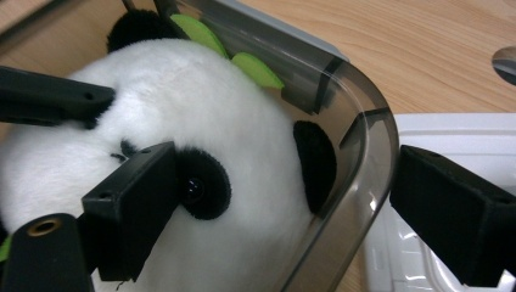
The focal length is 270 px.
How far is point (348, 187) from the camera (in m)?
0.077
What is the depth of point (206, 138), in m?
0.085
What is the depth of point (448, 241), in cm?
7.0
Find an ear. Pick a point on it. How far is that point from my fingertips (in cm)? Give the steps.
Where the fingertips would meet: at (278, 161), depth ≈ 11.2 cm
Ear: at (315, 152), depth ≈ 10.4 cm
Ahead = object depth - fingertip depth = 10.4 - 11.2 = -0.8 cm
Right of the fingertips ≈ 1.4 cm
Down from the fingertips ≈ -0.4 cm
Total distance = √(ahead² + right² + down²) = √((-0.8)² + 1.4² + (-0.4)²) = 1.7 cm
